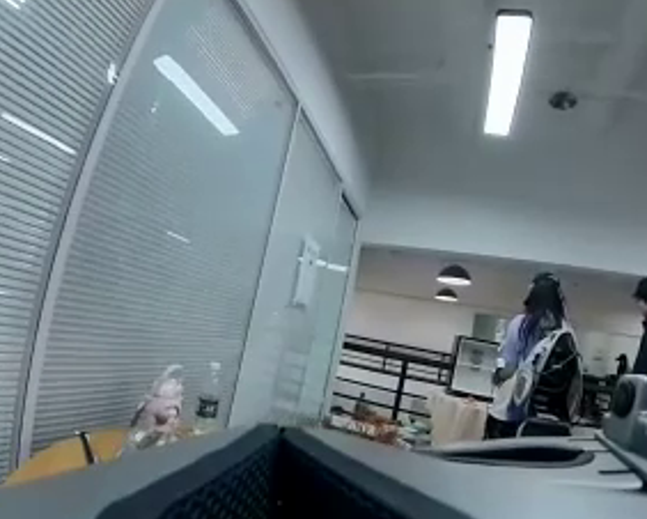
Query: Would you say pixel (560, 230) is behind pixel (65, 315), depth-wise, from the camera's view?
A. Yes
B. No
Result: A
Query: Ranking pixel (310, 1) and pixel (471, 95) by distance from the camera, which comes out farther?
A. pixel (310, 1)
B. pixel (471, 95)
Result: B
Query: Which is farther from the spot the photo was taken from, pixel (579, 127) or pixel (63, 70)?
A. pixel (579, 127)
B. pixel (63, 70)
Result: A
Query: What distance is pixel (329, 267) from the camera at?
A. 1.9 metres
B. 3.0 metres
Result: B
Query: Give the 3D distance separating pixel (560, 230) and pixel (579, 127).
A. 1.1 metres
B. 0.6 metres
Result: A
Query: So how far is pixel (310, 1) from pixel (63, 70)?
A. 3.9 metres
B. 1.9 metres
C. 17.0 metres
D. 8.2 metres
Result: B
